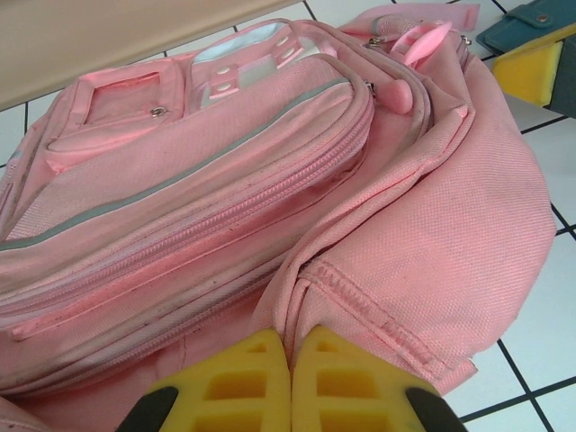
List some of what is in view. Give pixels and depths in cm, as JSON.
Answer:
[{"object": "teal case", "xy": [531, 22], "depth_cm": 37.5}]

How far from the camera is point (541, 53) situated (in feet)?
0.637

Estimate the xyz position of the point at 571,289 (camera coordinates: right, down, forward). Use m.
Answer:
(0.225, 0.056, 0.277)

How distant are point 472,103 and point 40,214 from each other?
0.246m

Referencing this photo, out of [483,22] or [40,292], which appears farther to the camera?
[483,22]

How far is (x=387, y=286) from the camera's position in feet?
0.341

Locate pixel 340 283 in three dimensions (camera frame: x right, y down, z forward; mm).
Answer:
(16, 19, 102)

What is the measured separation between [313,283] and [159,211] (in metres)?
0.114

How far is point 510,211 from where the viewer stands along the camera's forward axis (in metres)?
0.118

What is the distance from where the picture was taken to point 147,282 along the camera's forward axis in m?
0.187

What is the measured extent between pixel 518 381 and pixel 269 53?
0.334 m

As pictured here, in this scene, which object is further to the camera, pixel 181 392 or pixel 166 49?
pixel 166 49

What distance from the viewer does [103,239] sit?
18.7 cm

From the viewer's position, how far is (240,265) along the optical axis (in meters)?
0.177

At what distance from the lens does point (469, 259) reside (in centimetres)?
11.0

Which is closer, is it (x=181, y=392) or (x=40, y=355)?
(x=181, y=392)

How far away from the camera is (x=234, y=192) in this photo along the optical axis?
6.76 inches

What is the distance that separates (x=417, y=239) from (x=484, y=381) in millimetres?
217
